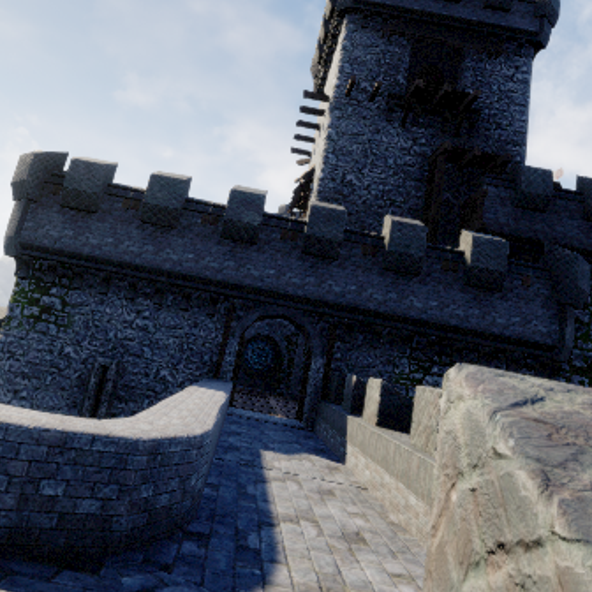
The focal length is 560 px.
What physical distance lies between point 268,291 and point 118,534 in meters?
15.2

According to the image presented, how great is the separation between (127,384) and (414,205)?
49.6 ft

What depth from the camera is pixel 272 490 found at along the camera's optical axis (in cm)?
968

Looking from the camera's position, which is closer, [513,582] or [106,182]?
[513,582]

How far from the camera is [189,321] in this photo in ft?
67.8

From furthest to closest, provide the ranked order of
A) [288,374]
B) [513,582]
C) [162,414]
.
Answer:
[288,374] → [162,414] → [513,582]

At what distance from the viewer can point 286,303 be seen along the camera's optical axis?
20631 mm

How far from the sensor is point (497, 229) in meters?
24.5

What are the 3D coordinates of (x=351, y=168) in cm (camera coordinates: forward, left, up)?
(2657, -263, 622)

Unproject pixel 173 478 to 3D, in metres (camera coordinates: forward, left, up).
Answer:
(6.25, 1.30, -1.85)

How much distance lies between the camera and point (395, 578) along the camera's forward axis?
22.1 feet

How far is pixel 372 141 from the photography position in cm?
2679

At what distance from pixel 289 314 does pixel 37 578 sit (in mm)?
16415

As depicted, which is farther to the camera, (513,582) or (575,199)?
(575,199)

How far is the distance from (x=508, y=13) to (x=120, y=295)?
23700 mm

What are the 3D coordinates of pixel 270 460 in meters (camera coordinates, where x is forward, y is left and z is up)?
(12.59, 0.58, -3.33)

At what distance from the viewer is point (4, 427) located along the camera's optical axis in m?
5.02

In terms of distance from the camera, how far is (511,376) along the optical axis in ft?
5.95

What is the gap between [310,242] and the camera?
20428 mm

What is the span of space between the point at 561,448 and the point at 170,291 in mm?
19982

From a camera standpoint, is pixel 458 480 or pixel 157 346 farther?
pixel 157 346

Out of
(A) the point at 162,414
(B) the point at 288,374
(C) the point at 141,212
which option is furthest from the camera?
(B) the point at 288,374

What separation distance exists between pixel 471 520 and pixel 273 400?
3045 cm
